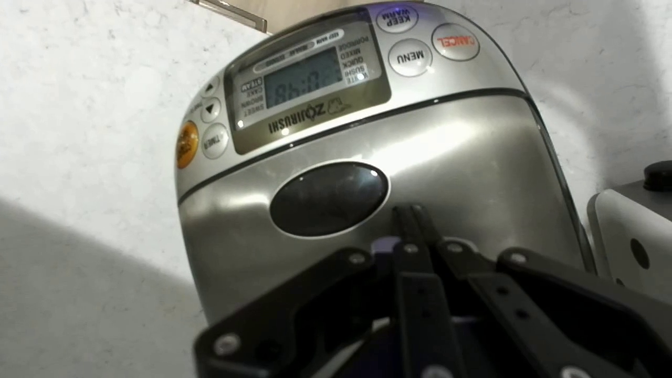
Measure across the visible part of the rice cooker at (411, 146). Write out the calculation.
Real size ~ 19.7 cm
Opposite edges: (176, 178), (545, 128)
Size in pixels = sqrt((545 - 176)**2 + (178 - 128)**2) = 372 px
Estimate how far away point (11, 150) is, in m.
0.43
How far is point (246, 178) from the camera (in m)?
0.19
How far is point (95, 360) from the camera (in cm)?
50.3
